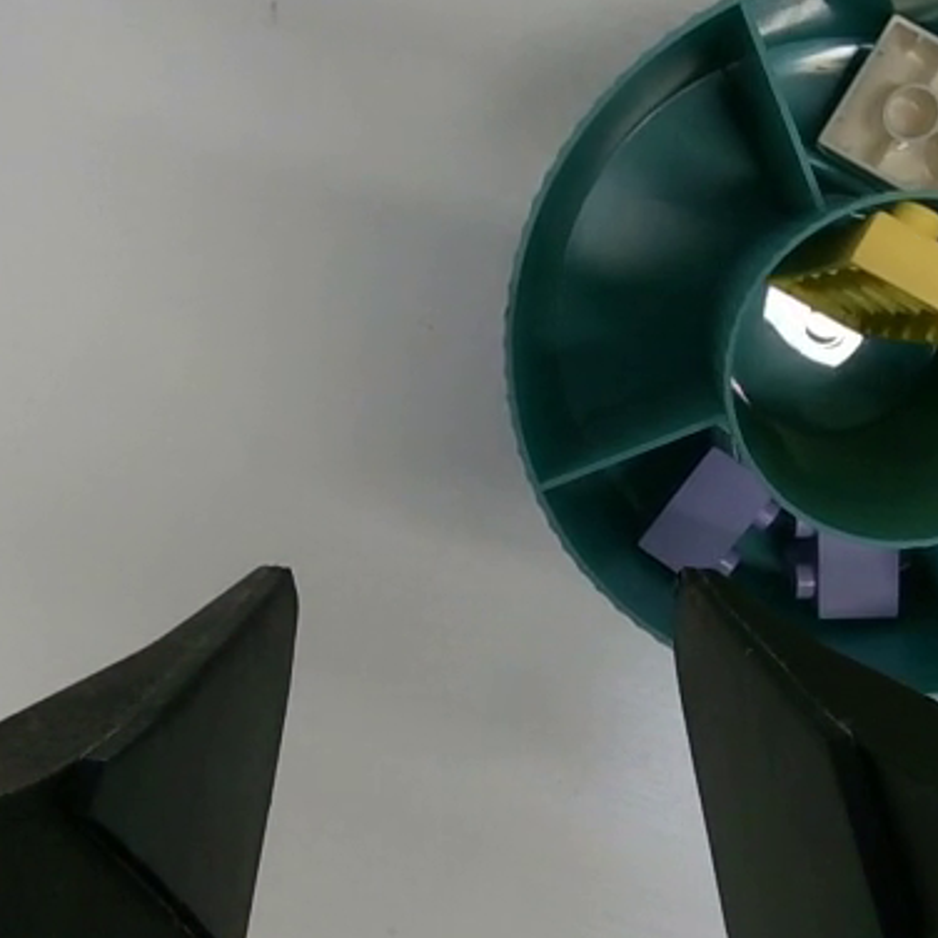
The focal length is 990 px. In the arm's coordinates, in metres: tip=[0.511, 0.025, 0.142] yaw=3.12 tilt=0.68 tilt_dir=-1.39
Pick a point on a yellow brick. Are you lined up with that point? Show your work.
Yellow brick: at (894, 283)
Spot straight below the gripper: (531, 491)
Offset right in the picture: about 0.065 m
Offset up in the picture: about 0.044 m
Picture right, in the arm's axes = (cos(yaw), sin(yaw)) = (cos(3.12), sin(3.12)) = (-1.000, 0.022)
Picture up, in the arm's axes = (-sin(yaw), cos(yaw)) = (-0.022, -1.000)
Move = offset right * picture right + offset up * picture up = 0.065 * (-1.000, 0.022) + 0.044 * (-0.022, -1.000) = (-0.066, -0.043) m
Goal = tip + move = (0.511, 0.025) + (-0.066, -0.043) = (0.445, -0.018) m
Distance to move = sqrt((-0.066)^2 + (-0.043)^2) = 0.079 m
Lined up (within 0.02 m)? 0.079 >= 0.02, so no
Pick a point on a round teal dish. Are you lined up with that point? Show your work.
Round teal dish: at (644, 352)
Spot straight below the gripper: (531, 491)
Offset right in the picture: about 0.024 m
Offset up in the picture: about 0.023 m
Picture right, in the arm's axes = (cos(yaw), sin(yaw)) = (cos(3.12), sin(3.12)) = (-1.000, 0.022)
Picture up, in the arm's axes = (-sin(yaw), cos(yaw)) = (-0.022, -1.000)
Move = offset right * picture right + offset up * picture up = 0.024 * (-1.000, 0.022) + 0.023 * (-0.022, -1.000) = (-0.025, -0.022) m
Goal = tip + move = (0.511, 0.025) + (-0.025, -0.022) = (0.486, 0.003) m
Distance to move = sqrt((-0.025)^2 + (-0.022)^2) = 0.033 m
Lined up (within 0.02 m)? 0.033 >= 0.02, so no
